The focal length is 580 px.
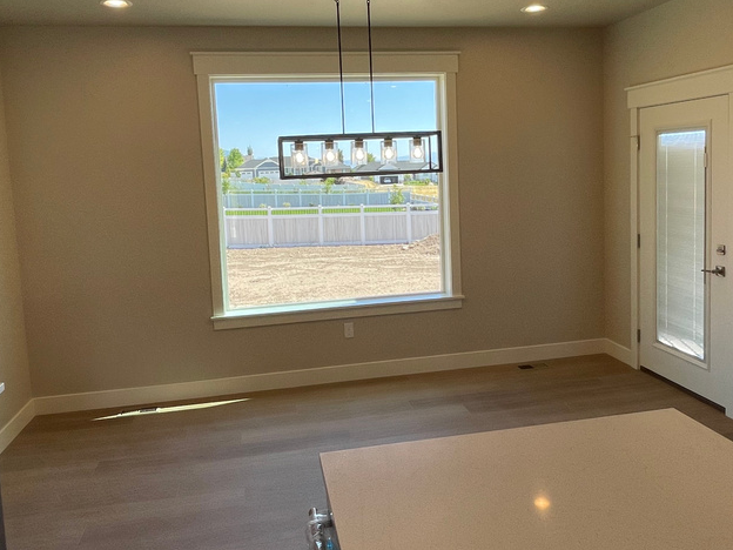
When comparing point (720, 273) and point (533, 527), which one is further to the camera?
point (720, 273)

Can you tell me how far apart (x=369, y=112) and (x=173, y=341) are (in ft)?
7.52

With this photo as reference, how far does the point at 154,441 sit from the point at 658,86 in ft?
13.7

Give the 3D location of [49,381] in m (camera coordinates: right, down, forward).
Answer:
(-2.27, 0.74, 4.32)

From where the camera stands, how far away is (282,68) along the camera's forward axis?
4.26m

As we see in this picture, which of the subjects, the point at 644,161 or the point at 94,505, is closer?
the point at 94,505

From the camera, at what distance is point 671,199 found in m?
4.09

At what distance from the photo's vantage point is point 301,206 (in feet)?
15.2

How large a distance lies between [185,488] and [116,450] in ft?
2.35

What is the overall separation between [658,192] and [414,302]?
79.4 inches

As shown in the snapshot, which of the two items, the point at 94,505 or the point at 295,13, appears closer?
the point at 94,505

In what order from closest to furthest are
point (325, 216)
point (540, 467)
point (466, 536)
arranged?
point (466, 536), point (540, 467), point (325, 216)

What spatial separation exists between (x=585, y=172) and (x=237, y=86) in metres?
2.91

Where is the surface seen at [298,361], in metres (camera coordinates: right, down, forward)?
(-0.52, 0.66, 4.65)

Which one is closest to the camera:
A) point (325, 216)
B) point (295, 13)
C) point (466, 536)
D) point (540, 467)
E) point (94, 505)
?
point (466, 536)

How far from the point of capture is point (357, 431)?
381 centimetres

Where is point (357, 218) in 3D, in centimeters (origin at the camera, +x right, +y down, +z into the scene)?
(-7, -48, 476)

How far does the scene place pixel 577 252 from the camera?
4.91 meters

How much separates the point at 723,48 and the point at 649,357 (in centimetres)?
231

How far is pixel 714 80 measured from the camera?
3.51 m

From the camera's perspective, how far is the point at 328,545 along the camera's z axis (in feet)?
4.55

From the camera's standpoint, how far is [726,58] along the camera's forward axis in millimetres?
3416

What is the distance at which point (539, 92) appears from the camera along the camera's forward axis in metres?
4.61
